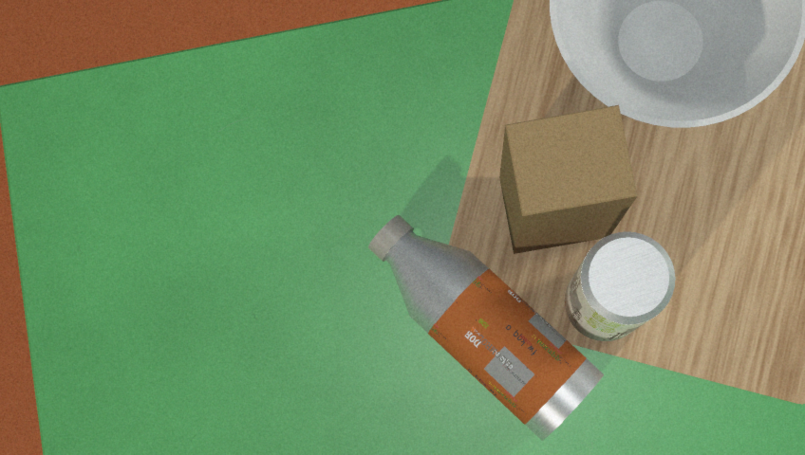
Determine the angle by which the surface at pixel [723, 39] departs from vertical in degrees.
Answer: 33
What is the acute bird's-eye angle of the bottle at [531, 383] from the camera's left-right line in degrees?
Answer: 44
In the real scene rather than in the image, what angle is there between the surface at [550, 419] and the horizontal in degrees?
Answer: 36
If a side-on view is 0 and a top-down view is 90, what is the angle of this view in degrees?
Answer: 80
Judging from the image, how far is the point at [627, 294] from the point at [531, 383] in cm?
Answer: 10.3
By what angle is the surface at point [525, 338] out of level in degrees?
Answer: 19
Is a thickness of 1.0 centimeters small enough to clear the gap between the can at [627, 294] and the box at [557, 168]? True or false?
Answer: True
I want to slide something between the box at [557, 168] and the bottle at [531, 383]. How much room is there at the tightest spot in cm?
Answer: 2.2
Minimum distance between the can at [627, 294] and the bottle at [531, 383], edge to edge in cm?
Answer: 1.2
